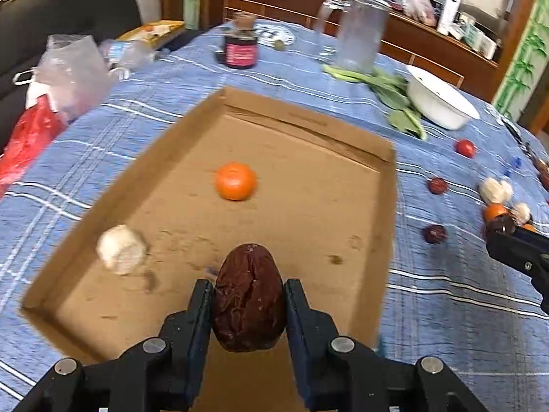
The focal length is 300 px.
The span of the dark date at (248, 308) from edge to edge is 25mm.
The distance from the camera to the dark date at (248, 308) is 100mm.
For the white bowl versus the dark round fruit at (434, 234), the deeper object is the white bowl.
Between the cardboard tray at (321, 207) and the dark round fruit at (434, 234), the distance is 118mm.
